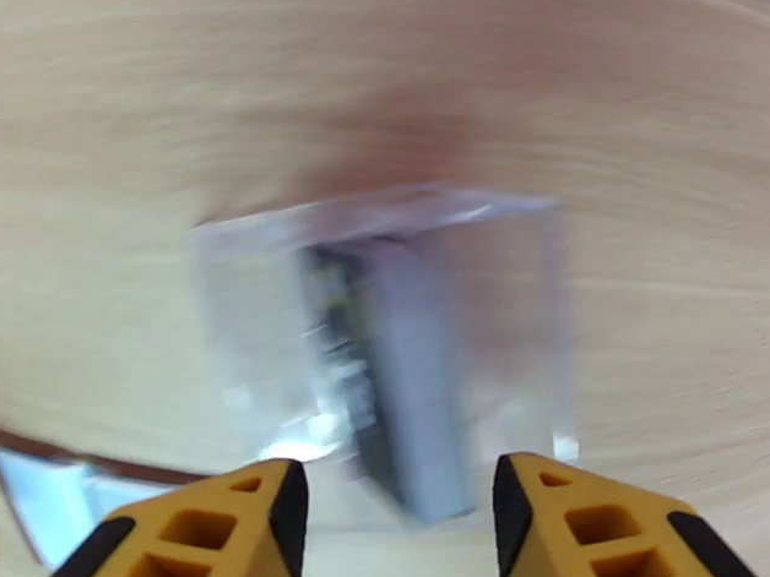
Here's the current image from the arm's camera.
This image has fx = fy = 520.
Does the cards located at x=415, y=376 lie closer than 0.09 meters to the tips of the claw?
Yes
